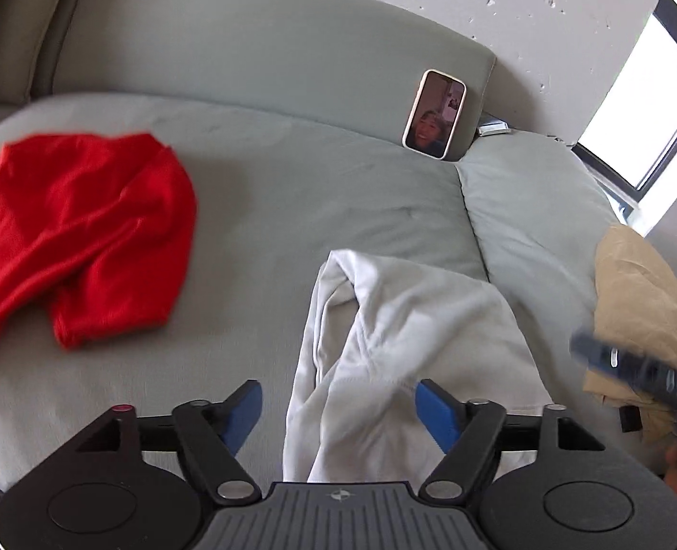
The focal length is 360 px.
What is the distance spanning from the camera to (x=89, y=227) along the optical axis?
0.760 feet

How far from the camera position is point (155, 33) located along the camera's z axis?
1.554 ft

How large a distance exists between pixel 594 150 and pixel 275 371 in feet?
3.40

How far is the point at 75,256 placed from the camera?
209 millimetres

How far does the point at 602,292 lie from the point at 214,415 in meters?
0.44

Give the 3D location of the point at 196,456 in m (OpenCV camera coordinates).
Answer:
(-0.032, 0.040, 0.068)

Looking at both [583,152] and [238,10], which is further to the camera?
[583,152]

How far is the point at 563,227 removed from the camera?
17.62 inches

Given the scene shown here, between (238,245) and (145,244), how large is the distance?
0.08m

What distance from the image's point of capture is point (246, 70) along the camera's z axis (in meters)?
0.52

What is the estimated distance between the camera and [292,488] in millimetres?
59

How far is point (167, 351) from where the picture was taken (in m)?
0.20

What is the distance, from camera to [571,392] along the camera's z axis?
0.901ft

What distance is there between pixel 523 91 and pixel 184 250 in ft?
2.49

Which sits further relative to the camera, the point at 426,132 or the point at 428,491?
the point at 426,132

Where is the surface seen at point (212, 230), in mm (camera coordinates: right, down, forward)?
(-111, -40, 301)

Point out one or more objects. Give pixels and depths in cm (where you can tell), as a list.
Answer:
- window [648,109]
- phone [434,115]: 56.0 cm
- large grey cushion [534,214]: 47.3 cm
- grey sofa seat [290,214]: 35.7 cm
- crumpled red garment [66,238]: 21.4 cm
- pale grey sweatshirt [414,329]

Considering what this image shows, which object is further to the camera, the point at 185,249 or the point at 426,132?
the point at 426,132
